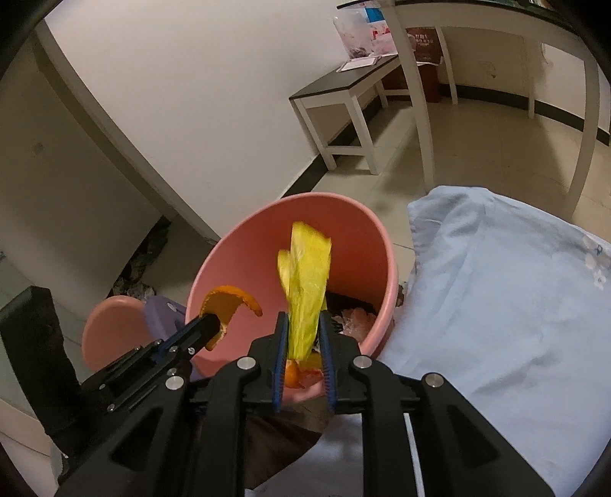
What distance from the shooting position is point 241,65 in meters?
0.656

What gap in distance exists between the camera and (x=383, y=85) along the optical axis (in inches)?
52.57

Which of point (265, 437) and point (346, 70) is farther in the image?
point (346, 70)

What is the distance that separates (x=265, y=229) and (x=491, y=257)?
25.7 centimetres

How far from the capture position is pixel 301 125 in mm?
976

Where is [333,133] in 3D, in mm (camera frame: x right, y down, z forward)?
(164, -694, 1164)

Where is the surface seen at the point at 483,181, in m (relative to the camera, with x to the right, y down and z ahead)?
(0.759, -0.327, 0.743)

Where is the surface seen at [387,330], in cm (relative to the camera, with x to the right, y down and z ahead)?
(6.8, 5.8, 17.7)

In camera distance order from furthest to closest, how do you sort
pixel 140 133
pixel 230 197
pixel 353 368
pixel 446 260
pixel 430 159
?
pixel 230 197 → pixel 430 159 → pixel 140 133 → pixel 446 260 → pixel 353 368

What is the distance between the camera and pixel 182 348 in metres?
0.138

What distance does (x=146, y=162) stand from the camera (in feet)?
1.900

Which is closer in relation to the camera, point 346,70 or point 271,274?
point 271,274

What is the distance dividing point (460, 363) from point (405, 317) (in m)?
0.060

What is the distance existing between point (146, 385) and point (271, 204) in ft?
0.768

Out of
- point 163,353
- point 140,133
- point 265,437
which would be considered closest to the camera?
point 163,353

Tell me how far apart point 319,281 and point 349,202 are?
0.117 m

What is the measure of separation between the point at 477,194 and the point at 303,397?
0.776ft

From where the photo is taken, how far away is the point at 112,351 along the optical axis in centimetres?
42.5

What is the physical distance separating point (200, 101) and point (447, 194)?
802mm

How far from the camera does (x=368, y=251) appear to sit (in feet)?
0.760

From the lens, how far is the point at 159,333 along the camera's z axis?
398mm

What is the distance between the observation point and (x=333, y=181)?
1.116 m

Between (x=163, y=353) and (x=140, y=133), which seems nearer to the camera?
(x=163, y=353)
